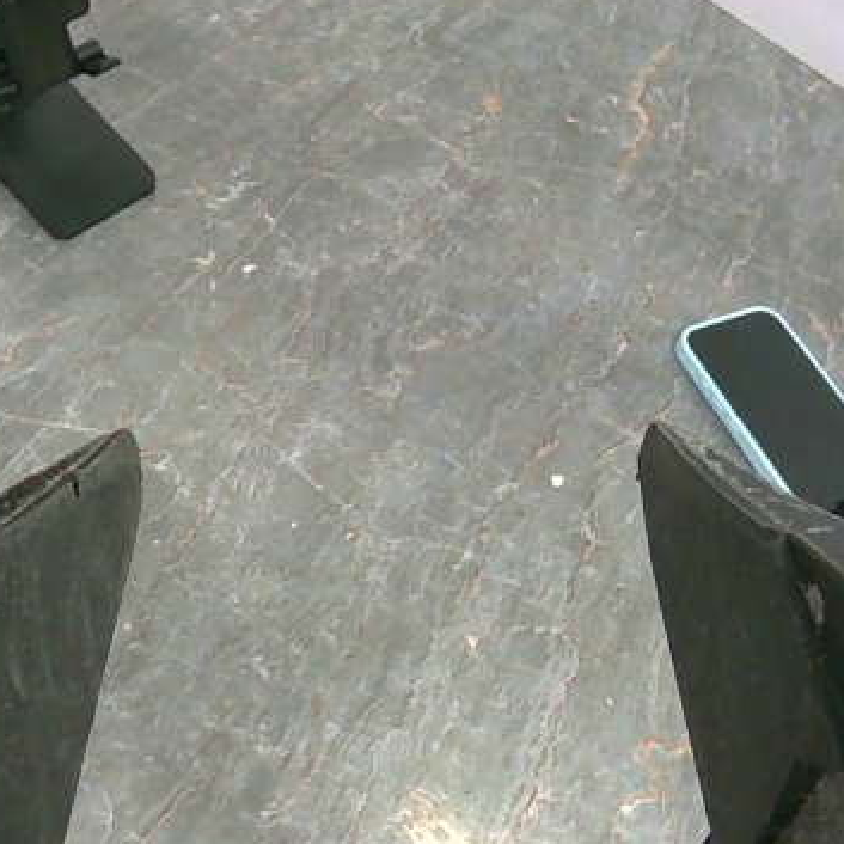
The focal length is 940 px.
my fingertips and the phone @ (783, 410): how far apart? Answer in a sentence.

The separation between the fingertips and the phone @ (783, 410) measures 42.7 cm.

